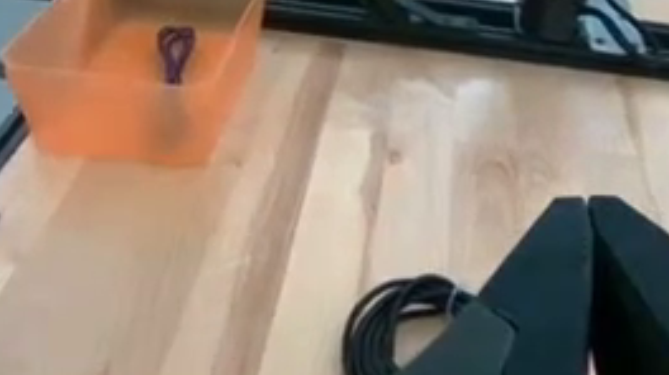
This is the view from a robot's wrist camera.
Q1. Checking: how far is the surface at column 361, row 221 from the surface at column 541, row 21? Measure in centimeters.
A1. 26.0

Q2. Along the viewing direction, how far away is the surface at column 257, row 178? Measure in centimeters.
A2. 54.8

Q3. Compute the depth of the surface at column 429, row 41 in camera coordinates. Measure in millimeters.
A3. 683

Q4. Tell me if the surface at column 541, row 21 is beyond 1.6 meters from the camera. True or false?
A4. False

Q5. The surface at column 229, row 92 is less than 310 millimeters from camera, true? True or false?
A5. False

